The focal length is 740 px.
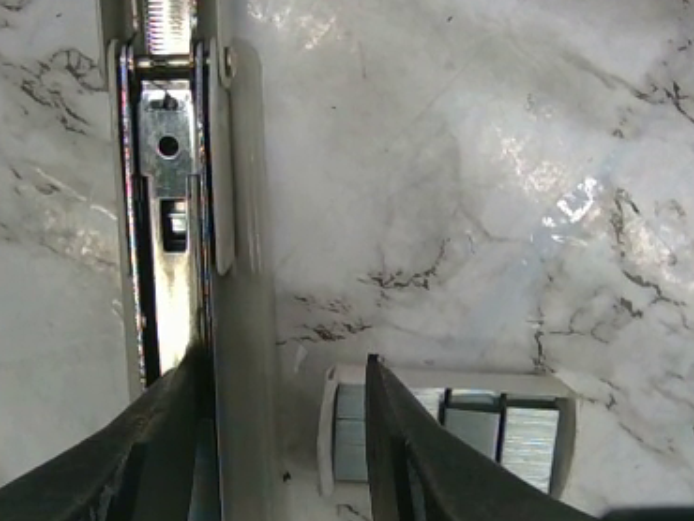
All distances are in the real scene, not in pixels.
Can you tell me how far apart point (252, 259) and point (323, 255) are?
17 millimetres

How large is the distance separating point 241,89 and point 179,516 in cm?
9.3

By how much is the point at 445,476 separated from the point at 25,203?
0.12 m

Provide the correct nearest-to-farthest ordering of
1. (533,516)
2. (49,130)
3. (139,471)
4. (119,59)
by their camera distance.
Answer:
(533,516), (139,471), (119,59), (49,130)

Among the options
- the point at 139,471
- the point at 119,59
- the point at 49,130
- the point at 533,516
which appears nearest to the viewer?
the point at 533,516

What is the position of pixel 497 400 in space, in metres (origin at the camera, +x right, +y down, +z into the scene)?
(0.034, 0.032, 0.170)

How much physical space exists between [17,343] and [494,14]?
0.14 metres

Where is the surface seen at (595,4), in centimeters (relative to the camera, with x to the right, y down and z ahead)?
(5.4, -5.6, 16.5)

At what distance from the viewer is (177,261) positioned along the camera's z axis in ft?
0.50

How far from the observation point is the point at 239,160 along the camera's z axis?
169 millimetres

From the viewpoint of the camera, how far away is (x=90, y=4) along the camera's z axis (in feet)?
0.53

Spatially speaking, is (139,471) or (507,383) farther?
(507,383)

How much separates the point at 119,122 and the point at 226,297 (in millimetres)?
44

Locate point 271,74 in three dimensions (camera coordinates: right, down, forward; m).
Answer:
(-0.017, -0.042, 0.166)

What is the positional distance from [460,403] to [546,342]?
0.089ft

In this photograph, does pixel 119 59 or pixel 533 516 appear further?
pixel 119 59

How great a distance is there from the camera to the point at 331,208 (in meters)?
0.17

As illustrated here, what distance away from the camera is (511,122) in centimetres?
16.9

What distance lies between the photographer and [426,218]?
172 millimetres

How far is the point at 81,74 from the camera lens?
16.4 cm

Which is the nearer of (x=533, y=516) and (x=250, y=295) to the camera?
(x=533, y=516)

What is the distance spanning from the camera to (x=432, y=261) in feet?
0.57

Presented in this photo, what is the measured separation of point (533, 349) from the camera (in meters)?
0.18
